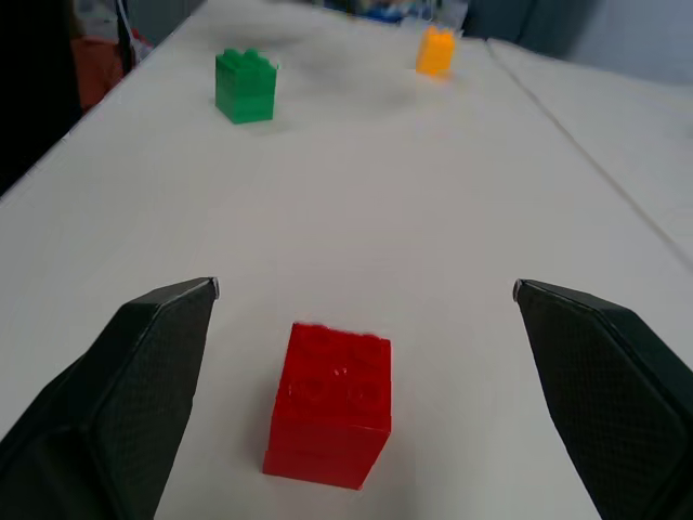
I need the width of the red cube.
0.031 meters

What is the maximum extent of the red cube?
0.047 meters

